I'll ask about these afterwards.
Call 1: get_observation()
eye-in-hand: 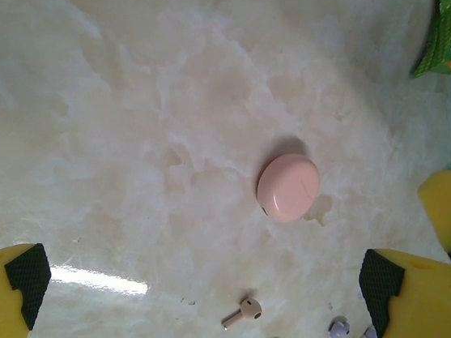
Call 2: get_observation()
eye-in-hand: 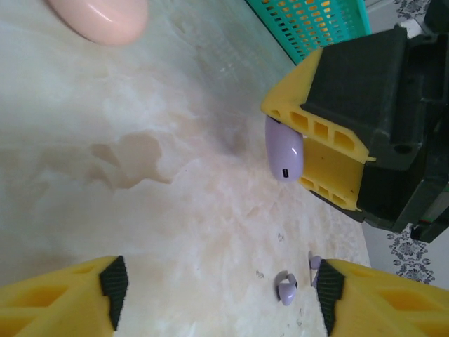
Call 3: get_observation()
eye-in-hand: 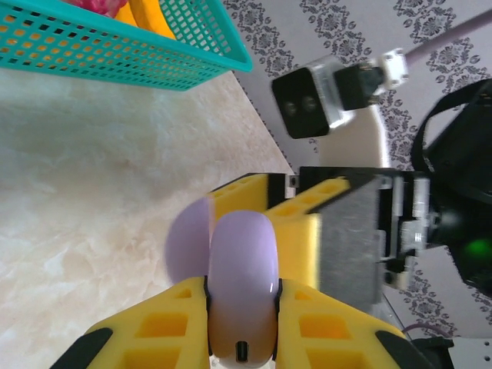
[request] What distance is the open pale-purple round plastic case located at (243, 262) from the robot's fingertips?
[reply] Looks like 20 millimetres.
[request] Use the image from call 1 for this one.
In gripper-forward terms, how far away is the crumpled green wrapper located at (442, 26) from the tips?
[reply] About 228 millimetres along the axis.
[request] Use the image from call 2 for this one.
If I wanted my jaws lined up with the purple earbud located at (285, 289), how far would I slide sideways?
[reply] Should be 50 millimetres to the right.
